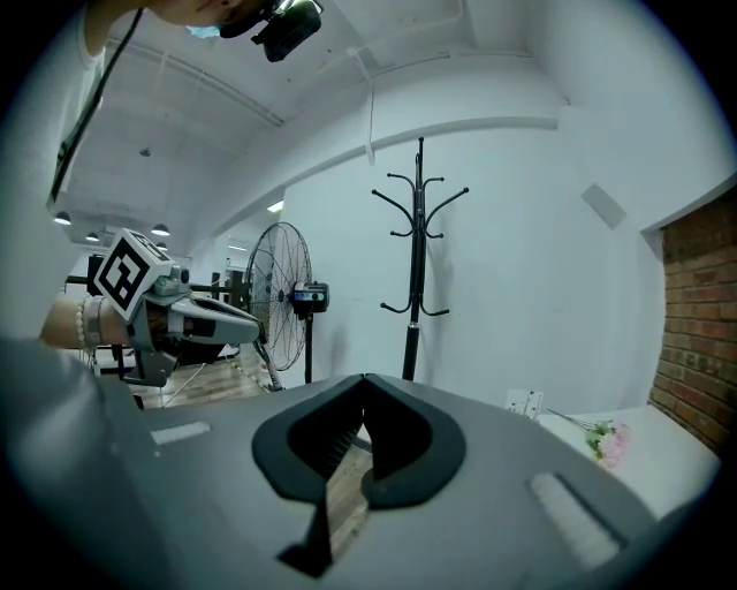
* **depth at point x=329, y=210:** 120 cm
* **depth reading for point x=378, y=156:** 102 cm
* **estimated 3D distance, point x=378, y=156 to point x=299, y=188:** 80 cm
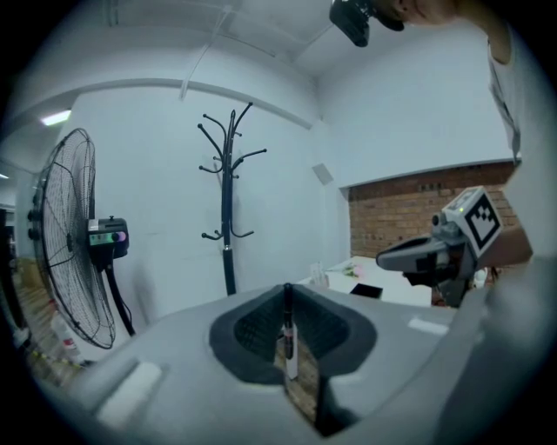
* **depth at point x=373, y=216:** 108 cm
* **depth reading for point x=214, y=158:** 73 cm
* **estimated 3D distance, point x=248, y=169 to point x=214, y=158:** 24 cm
